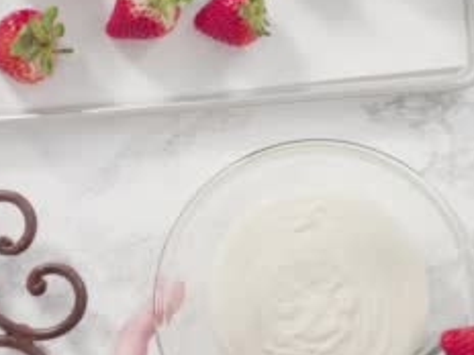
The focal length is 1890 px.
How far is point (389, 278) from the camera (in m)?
1.051
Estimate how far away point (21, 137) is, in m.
1.111
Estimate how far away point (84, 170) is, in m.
1.114
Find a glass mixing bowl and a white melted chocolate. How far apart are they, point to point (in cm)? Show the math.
Glass mixing bowl: at (205, 264), depth ≈ 107.7 cm
White melted chocolate: at (319, 300), depth ≈ 104.0 cm
Difference across the image ≈ 6.8 cm
Depth difference = 107.7 − 104.0 = 3.7 cm
Total distance = √(difference across the image² + depth difference²) = √(6.8² + 3.7²) = 7.7 cm
